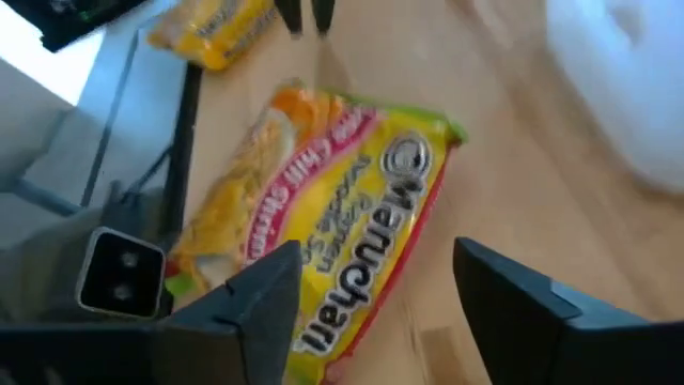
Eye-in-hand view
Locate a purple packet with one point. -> The camera can't see the purple packet from here.
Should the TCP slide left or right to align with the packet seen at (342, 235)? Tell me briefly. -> I'm going with left.
